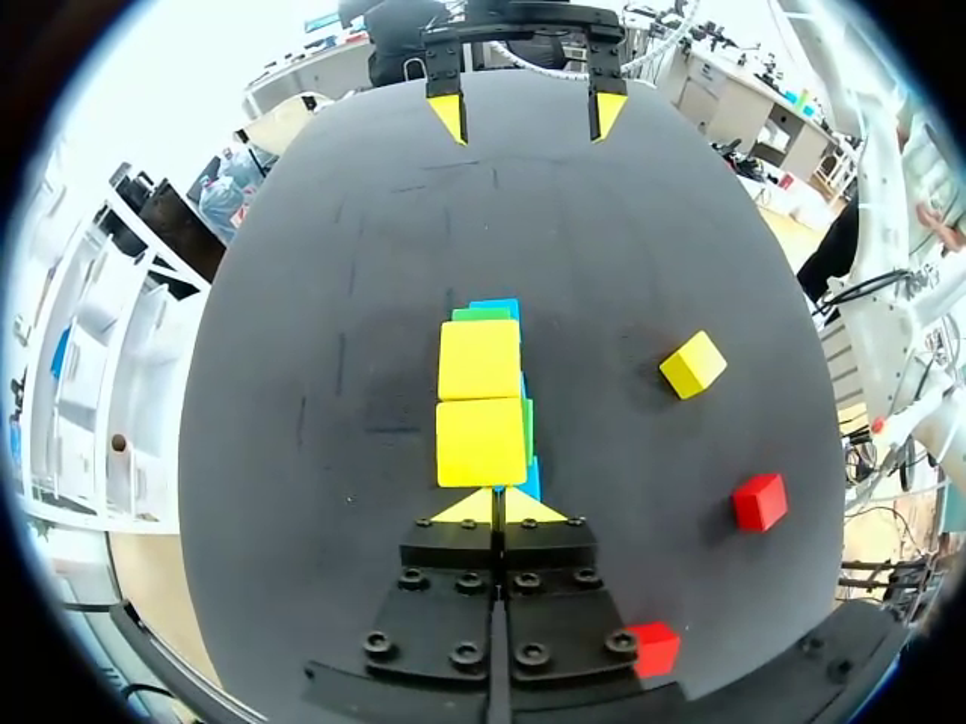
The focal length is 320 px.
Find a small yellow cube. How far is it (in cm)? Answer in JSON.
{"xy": [477, 350], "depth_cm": 11.9}
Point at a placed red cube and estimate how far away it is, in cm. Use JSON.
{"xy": [752, 512], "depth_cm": 14.7}
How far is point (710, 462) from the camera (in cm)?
18.1
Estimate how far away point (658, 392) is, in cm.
19.9
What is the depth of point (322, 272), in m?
0.246
